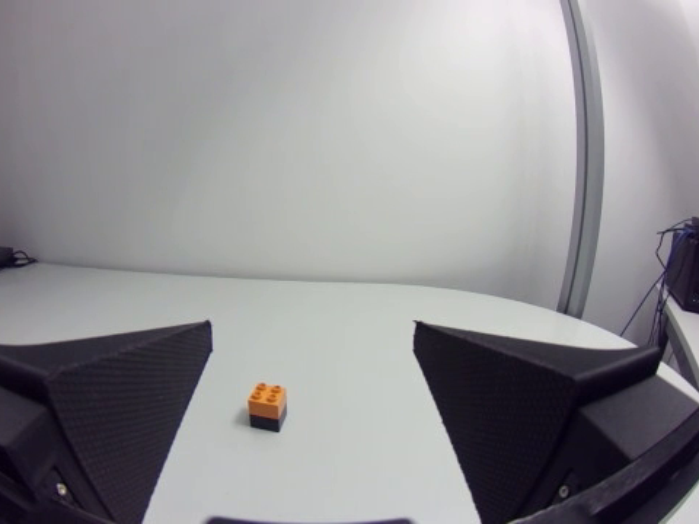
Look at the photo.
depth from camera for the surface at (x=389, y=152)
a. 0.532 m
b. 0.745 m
b
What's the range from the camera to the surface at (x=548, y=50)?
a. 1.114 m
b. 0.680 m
b
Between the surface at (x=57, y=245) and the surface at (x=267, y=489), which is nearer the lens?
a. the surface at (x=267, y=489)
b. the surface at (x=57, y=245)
a
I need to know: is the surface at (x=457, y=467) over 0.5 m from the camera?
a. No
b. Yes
a
